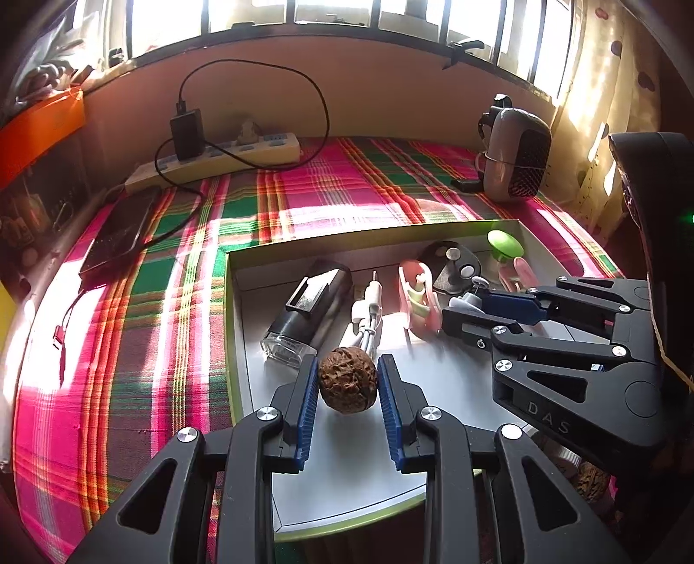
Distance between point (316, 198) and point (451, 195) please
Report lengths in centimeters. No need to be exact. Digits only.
17
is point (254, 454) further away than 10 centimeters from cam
Nope
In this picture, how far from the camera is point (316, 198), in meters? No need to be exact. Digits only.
0.26
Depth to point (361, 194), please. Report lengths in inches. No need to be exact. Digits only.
11
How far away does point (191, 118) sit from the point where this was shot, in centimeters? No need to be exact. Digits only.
25
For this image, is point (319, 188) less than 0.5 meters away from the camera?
Yep
